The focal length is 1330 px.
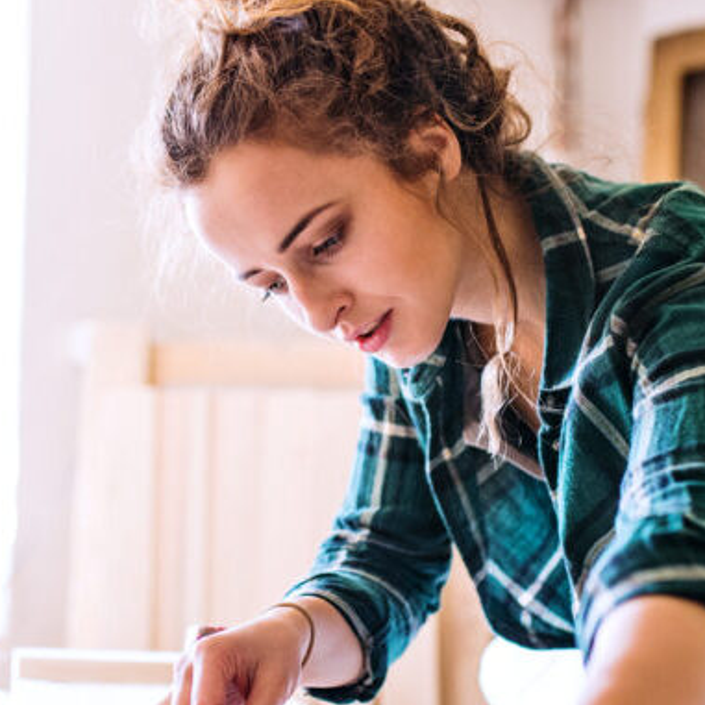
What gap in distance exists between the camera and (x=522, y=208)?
98cm

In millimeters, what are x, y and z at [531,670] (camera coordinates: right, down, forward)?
(152, 270, 1139)

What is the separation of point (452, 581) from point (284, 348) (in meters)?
0.45

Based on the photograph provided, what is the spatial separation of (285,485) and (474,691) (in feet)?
1.36

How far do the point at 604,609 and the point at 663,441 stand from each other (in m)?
0.12

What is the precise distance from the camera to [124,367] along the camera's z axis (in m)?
2.06

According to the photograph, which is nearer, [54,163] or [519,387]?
[519,387]

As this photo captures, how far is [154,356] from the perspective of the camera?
2.11m

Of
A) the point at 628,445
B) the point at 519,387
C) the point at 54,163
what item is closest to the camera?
the point at 628,445

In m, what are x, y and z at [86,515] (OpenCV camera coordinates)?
(-0.40, 0.24, 1.98)

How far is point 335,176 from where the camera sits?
0.89 m

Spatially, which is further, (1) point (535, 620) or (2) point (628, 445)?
(1) point (535, 620)

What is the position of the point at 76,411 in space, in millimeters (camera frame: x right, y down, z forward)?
(-494, 106, 2372)

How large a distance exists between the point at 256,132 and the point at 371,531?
40cm

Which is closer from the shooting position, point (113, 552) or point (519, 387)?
point (519, 387)

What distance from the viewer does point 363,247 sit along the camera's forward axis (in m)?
0.90

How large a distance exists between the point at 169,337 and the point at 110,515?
0.63 meters

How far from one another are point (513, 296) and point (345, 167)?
0.54ft

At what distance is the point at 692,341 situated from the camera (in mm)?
702

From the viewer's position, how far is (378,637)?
107 centimetres

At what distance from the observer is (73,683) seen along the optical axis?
108 cm

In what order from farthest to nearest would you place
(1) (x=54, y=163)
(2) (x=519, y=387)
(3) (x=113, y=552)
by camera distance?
(1) (x=54, y=163) > (3) (x=113, y=552) > (2) (x=519, y=387)

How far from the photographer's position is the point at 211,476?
2.00 meters
